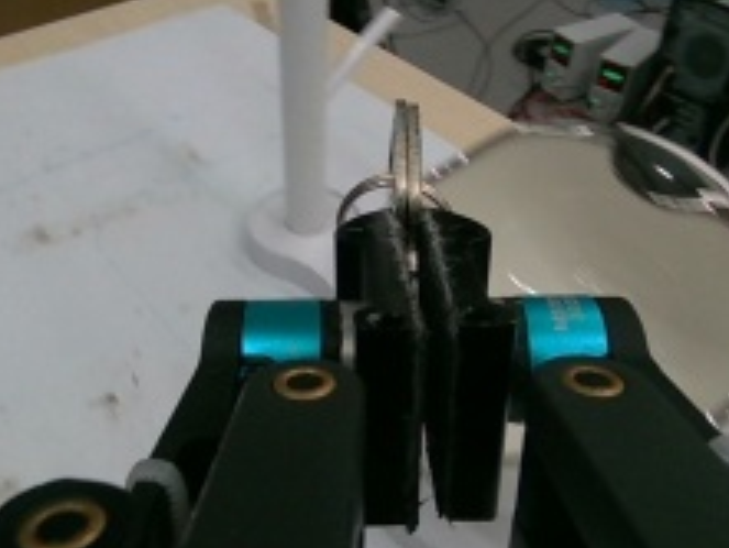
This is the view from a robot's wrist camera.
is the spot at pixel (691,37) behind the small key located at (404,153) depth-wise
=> yep
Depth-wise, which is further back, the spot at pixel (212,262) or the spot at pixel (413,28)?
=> the spot at pixel (413,28)
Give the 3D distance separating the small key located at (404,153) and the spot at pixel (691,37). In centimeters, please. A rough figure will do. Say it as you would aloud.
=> one hundred forty-eight centimetres
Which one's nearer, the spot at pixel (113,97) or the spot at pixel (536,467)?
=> the spot at pixel (536,467)
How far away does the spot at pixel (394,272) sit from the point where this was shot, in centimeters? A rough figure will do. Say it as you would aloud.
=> nine centimetres
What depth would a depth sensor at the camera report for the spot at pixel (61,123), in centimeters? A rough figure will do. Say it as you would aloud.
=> forty-four centimetres
